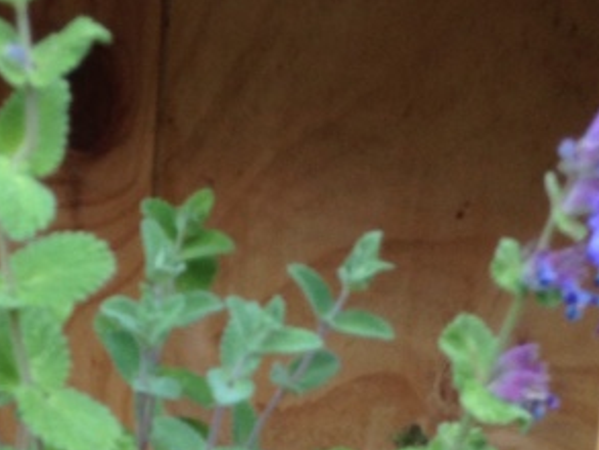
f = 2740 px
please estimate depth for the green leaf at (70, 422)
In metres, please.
0.824
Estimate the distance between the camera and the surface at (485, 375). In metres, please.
0.795
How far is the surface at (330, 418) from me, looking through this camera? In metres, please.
1.060
